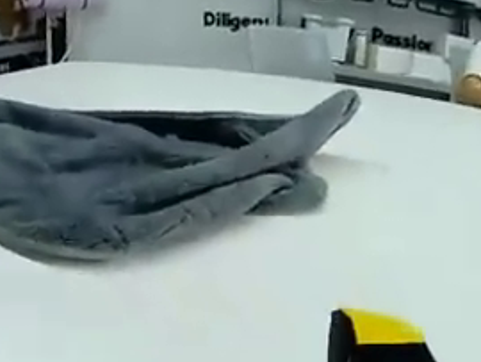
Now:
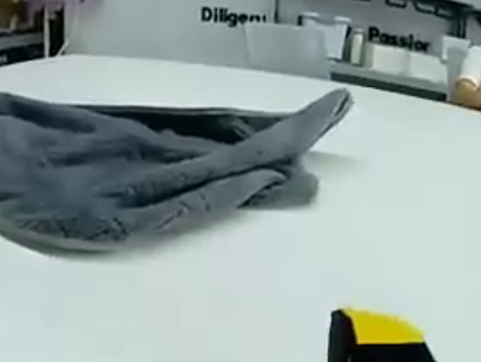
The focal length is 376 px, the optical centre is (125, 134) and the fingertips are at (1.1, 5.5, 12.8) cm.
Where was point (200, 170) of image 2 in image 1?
[205, 175]
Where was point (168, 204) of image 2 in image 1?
[171, 211]
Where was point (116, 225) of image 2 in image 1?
[117, 233]
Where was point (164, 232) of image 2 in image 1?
[167, 240]
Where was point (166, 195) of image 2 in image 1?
[169, 201]
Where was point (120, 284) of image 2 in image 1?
[121, 292]
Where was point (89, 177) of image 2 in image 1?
[91, 184]
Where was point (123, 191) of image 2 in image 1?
[125, 198]
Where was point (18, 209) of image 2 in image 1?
[16, 217]
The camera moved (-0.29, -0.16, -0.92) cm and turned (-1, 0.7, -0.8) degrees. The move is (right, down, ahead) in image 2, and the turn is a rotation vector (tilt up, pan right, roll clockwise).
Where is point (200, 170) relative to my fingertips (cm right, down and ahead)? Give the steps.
Same point in image 1: (205, 175)
Lens distortion: small
Corrected for the turn = (205, 175) rotated by (1, -0.7, 0.8) degrees = (200, 169)
Shift in y = 169 - 170 = -1 px, too small to triangulate
Depth by eye ≈ 30.6 cm
Right of the camera ≈ 6.3 cm
Down from the camera ≈ 3.0 cm
From the fingertips = (right, down, depth) - fingertips = (6.3, 3.0, 30.6) - (1.1, 5.5, 12.8) = (5.2, -2.5, 17.8) cm
Between the fingers? no
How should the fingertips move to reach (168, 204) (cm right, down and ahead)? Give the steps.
Same point in image 1: (171, 211)
Lens distortion: small
Corrected for the turn = (171, 211) rotated by (1, -0.7, 0.8) degrees = (165, 205)
Shift in x = 165 - 168 = -3 px, too small to triangulate
Depth by eye ≈ 27.9 cm
Right of the camera = (x - centre x) × depth / focal length = (168 - 125) × 27.9 / 376 = 3.2 cm
Down from the camera = (y - centre y) × depth / focal length = (204 - 134) × 27.9 / 376 = 5.2 cm
From the fingertips = (right, down, depth) - fingertips = (3.2, 5.2, 27.9) - (1.1, 5.5, 12.8) = (2.1, -0.3, 15.1) cm
Between the fingers? no
